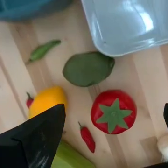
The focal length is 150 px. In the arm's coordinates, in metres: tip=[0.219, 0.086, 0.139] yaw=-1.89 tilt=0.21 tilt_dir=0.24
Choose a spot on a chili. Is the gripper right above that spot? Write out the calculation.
Chili: at (87, 137)
Spot straight below the gripper: (117, 80)
Error right in the image ≈ -0.050 m
Error up in the image ≈ -0.101 m
Image right, in the arm's axes = (cos(yaw), sin(yaw)) = (cos(-1.89), sin(-1.89)) = (-0.314, -0.949)
Image up, in the arm's axes = (-sin(yaw), cos(yaw)) = (0.949, -0.314)
Move = error right × image right + error up × image up = -0.050 × (-0.314, -0.949) + (-0.101) × (0.949, -0.314) = (-0.080, 0.079) m
Target = tip + move = (0.219, 0.086) + (-0.080, 0.079) = (0.139, 0.165) m
Distance to move = √((-0.080)² + 0.079²) = 0.112 m
Lined up (within 0.02 m)? 0.112 ≥ 0.02, so no
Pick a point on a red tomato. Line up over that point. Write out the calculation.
Red tomato: at (113, 112)
Spot straight below the gripper: (117, 80)
Error right in the image ≈ -0.005 m
Error up in the image ≈ -0.034 m
Image right, in the arm's axes = (cos(yaw), sin(yaw)) = (cos(-1.89), sin(-1.89)) = (-0.314, -0.949)
Image up, in the arm's axes = (-sin(yaw), cos(yaw)) = (0.949, -0.314)
Move = error right × image right + error up × image up = -0.005 × (-0.314, -0.949) + (-0.034) × (0.949, -0.314) = (-0.031, 0.015) m
Target = tip + move = (0.219, 0.086) + (-0.031, 0.015) = (0.188, 0.101) m
Distance to move = √((-0.031)² + 0.015²) = 0.034 m
Lined up already (within 0.02 m)? 0.034 ≥ 0.02, so no
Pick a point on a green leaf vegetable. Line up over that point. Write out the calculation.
Green leaf vegetable: at (88, 69)
Spot straight below the gripper: (117, 80)
Error right in the image ≈ -0.039 m
Error up in the image ≈ 0.021 m
Image right, in the arm's axes = (cos(yaw), sin(yaw)) = (cos(-1.89), sin(-1.89)) = (-0.314, -0.949)
Image up, in the arm's axes = (-sin(yaw), cos(yaw)) = (0.949, -0.314)
Move = error right × image right + error up × image up = -0.039 × (-0.314, -0.949) + 0.021 × (0.949, -0.314) = (0.032, 0.030) m
Target = tip + move = (0.219, 0.086) + (0.032, 0.030) = (0.251, 0.116) m
Distance to move = √(0.032² + 0.030²) = 0.044 m
Lined up already (within 0.02 m)? 0.044 ≥ 0.02, so no
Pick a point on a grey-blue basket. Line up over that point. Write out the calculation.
Grey-blue basket: at (150, 23)
Spot straight below the gripper: (117, 80)
Error right in the image ≈ 0.047 m
Error up in the image ≈ 0.087 m
Image right, in the arm's axes = (cos(yaw), sin(yaw)) = (cos(-1.89), sin(-1.89)) = (-0.314, -0.949)
Image up, in the arm's axes = (-sin(yaw), cos(yaw)) = (0.949, -0.314)
Move = error right × image right + error up × image up = 0.047 × (-0.314, -0.949) + 0.087 × (0.949, -0.314) = (0.068, -0.072) m
Target = tip + move = (0.219, 0.086) + (0.068, -0.072) = (0.287, 0.014) m
Distance to move = √(0.068² + (-0.072)²) = 0.099 m
Lined up already (within 0.02 m)? 0.099 ≥ 0.02, so no
